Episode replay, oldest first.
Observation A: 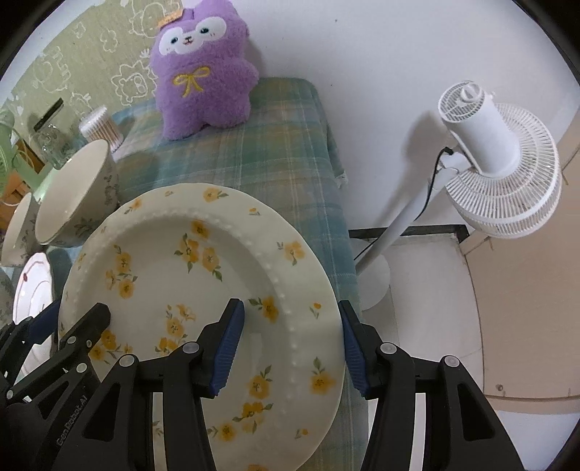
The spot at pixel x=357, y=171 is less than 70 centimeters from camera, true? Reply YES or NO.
YES
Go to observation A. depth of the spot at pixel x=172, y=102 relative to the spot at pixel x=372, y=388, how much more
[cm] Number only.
13.3
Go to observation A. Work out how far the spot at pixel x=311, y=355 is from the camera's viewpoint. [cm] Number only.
9.6
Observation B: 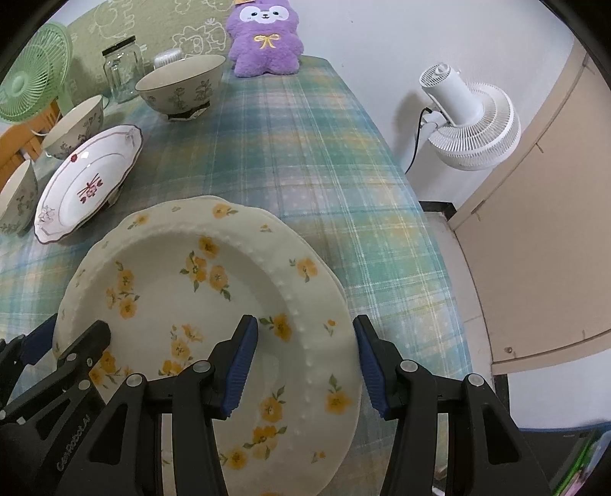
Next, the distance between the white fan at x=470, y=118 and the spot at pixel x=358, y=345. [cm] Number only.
58.9
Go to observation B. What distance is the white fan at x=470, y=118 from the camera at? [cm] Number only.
37.4
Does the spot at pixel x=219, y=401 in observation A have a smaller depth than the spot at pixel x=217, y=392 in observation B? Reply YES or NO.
NO
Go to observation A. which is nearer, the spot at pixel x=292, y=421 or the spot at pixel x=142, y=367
spot at pixel x=142, y=367
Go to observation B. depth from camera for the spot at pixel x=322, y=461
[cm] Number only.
8.1
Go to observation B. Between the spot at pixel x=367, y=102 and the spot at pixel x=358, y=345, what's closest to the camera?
spot at pixel x=358, y=345
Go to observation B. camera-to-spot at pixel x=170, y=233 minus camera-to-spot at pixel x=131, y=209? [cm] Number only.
-5.5
